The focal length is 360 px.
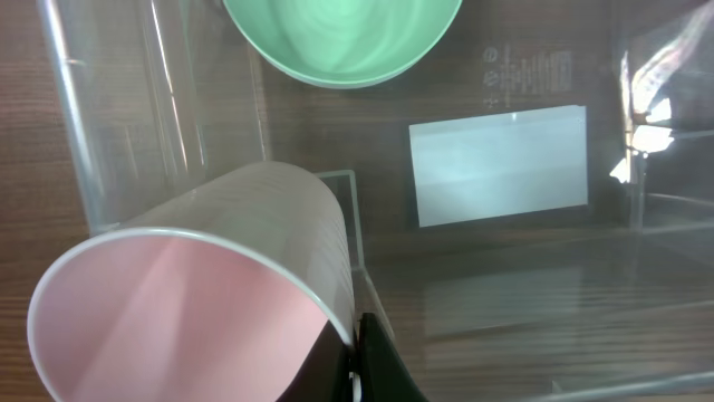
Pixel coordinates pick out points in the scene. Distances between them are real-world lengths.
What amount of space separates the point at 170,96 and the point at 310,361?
8.91 inches

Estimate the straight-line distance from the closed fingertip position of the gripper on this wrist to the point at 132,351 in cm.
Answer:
6.9

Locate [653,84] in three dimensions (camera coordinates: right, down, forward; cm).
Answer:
(20.5, -8.1, 24.9)

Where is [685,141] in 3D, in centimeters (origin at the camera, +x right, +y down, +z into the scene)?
(23.4, -4.3, 25.6)

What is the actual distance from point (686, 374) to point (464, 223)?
22.6 cm

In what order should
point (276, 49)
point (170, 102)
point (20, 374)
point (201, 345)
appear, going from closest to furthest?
point (201, 345) → point (276, 49) → point (170, 102) → point (20, 374)

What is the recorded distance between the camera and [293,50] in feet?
0.703

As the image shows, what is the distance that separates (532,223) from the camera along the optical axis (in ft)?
0.855

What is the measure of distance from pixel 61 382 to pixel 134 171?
0.601 feet

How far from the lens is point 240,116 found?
24.0cm

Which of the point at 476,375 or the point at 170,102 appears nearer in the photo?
the point at 170,102

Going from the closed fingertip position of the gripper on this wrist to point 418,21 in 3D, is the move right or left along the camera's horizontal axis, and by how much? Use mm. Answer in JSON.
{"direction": "right", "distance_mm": 36}

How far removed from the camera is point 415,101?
24.3 centimetres

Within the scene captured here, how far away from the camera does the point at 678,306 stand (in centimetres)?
27.7

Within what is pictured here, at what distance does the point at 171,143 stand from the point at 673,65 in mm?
347

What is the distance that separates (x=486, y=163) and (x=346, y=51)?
0.396 feet

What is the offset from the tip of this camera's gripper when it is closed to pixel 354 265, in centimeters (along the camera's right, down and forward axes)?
(-0.2, 1.2, 16.4)

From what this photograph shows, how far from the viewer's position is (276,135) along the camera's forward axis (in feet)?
0.797

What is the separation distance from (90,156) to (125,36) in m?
0.082

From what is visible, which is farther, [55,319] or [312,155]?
[312,155]

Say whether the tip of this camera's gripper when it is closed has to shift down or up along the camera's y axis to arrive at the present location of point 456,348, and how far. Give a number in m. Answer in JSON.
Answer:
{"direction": "down", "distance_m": 0.078}

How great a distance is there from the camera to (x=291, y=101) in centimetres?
24.0

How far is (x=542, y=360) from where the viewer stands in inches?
10.99

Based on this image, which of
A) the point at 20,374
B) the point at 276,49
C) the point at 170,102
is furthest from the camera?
the point at 20,374

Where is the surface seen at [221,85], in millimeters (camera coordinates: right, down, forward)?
(-90, -76, 237)

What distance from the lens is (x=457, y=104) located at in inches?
9.64

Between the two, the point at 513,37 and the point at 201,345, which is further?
the point at 513,37
